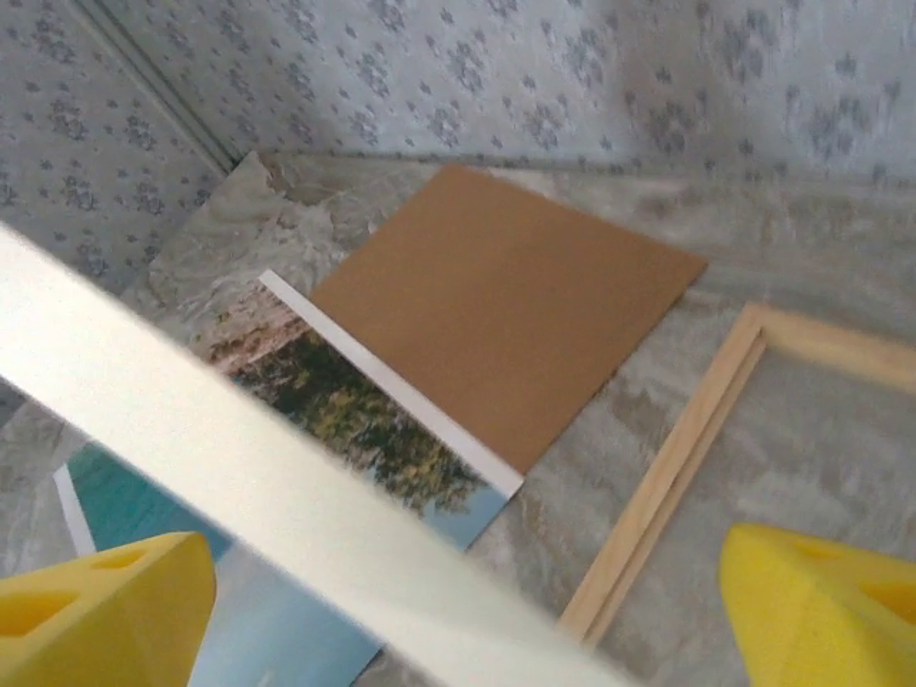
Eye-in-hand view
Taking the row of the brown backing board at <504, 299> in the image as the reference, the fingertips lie below it.
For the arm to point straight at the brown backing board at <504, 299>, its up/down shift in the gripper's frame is 4 inches down.
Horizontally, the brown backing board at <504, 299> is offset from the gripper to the right.
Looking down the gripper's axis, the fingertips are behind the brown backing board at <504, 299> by 14 inches.
